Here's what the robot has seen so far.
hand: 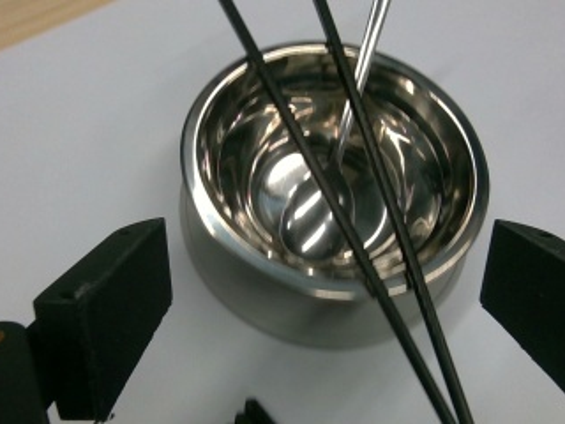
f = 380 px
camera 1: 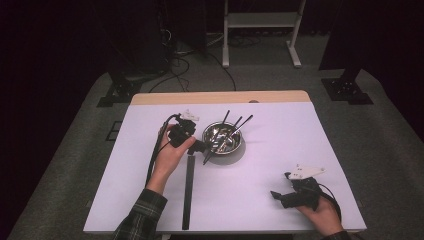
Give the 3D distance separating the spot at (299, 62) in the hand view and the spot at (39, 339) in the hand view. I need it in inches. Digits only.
6.8

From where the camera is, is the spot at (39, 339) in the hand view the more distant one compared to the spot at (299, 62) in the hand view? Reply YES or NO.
NO.

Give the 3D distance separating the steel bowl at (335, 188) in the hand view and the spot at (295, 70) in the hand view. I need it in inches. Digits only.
2.6

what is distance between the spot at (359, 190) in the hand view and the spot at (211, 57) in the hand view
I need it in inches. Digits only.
5.5

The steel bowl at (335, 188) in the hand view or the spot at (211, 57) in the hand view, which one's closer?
steel bowl at (335, 188) in the hand view

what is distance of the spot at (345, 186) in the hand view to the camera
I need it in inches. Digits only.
7.9

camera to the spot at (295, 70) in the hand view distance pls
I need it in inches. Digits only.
7.8

